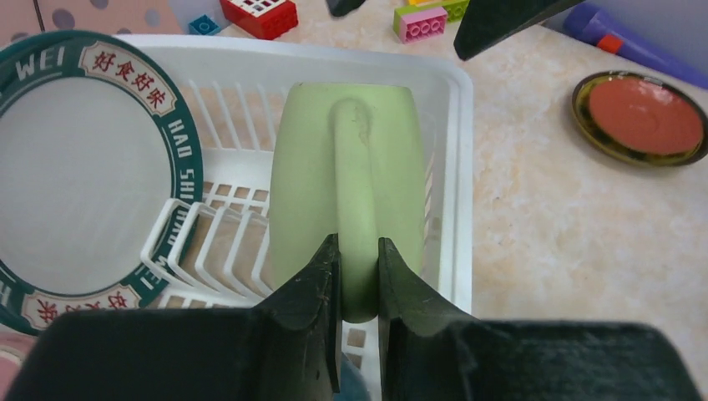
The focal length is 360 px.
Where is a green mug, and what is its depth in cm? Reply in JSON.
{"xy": [347, 179], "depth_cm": 13.1}
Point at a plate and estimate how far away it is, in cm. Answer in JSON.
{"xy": [102, 150], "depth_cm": 25.6}
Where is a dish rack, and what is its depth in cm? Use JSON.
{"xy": [235, 75], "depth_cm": 29.6}
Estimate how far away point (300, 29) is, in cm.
53.1
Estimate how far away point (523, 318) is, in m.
0.313
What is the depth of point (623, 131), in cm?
40.2
